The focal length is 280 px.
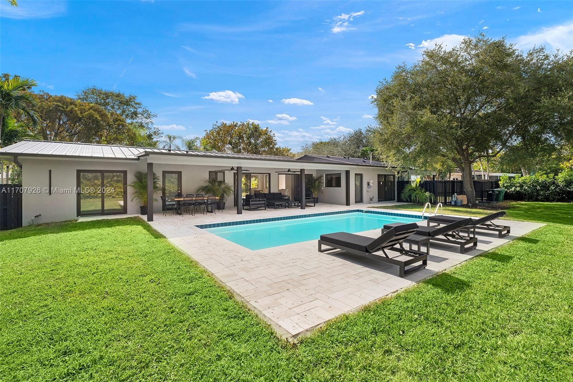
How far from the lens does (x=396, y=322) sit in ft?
10.1

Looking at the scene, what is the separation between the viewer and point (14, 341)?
2.75 meters

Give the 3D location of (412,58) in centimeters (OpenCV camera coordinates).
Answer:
(671, -707, 1497)

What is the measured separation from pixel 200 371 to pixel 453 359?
7.17 ft

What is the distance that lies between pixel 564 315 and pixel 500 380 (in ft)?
5.92

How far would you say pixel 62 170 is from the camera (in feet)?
37.0

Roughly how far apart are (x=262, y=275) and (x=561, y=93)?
13595 millimetres

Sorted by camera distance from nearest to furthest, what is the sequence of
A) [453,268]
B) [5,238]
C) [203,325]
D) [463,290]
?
[203,325] → [463,290] → [453,268] → [5,238]

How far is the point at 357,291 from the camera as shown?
399cm

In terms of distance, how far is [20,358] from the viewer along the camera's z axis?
249 centimetres

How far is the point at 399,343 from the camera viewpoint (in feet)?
8.90

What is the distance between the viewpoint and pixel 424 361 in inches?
96.3

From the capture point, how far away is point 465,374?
2293 millimetres

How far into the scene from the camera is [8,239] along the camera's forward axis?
24.5 feet

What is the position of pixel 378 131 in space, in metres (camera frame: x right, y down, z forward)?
(5.07, -3.30, 15.55)

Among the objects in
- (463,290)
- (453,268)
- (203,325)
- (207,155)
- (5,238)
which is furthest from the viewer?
(207,155)

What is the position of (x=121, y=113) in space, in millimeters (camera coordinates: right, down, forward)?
(-16814, -7905, 28641)

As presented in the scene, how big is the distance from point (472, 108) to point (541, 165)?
162 inches

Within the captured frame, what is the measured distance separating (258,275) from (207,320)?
1615mm

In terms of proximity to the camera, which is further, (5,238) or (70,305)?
(5,238)

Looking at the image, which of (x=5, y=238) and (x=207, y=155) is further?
(x=207, y=155)

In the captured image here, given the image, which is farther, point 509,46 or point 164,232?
point 509,46

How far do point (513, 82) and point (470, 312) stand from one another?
1314 centimetres
